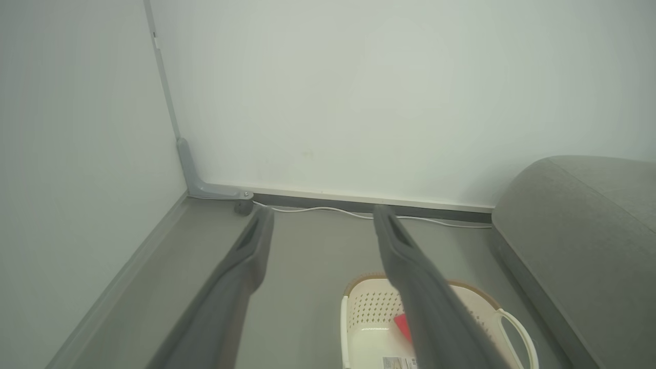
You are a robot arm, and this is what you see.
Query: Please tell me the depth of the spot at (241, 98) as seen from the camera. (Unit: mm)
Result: ~690 mm
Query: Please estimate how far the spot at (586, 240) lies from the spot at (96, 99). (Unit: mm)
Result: ~973 mm
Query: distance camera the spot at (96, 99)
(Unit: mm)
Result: ~449 mm
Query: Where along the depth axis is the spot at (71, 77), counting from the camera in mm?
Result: ~395 mm
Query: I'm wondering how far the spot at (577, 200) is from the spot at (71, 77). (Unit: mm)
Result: ~977 mm
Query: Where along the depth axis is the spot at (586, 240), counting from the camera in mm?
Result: ~459 mm
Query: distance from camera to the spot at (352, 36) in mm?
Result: ~596 mm
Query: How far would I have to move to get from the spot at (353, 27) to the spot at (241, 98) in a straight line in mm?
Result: ~345 mm
